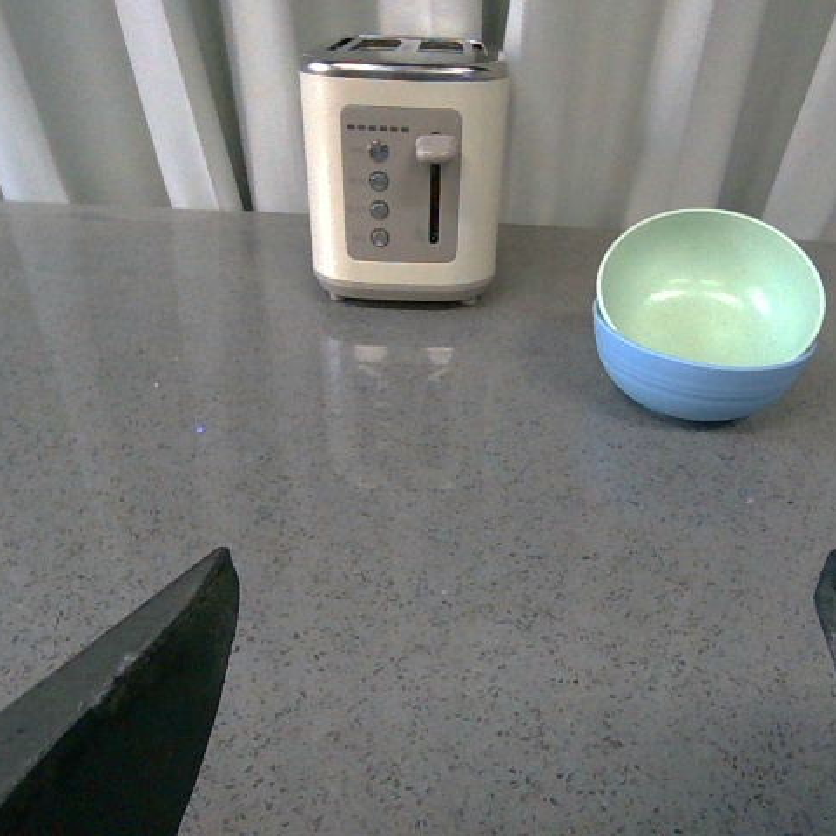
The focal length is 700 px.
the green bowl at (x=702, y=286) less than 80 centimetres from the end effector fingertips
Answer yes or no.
Yes
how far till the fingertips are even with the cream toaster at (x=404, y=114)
Around 17.4 inches
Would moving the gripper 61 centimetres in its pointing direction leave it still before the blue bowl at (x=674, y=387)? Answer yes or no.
No
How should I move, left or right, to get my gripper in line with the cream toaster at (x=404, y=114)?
Left
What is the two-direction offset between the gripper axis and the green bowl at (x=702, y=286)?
Right by 6.3 inches / down by 3.3 inches
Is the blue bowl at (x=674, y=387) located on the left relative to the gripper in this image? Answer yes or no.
No
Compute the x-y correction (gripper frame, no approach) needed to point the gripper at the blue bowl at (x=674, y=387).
Right by 4.5 inches / down by 4.2 inches
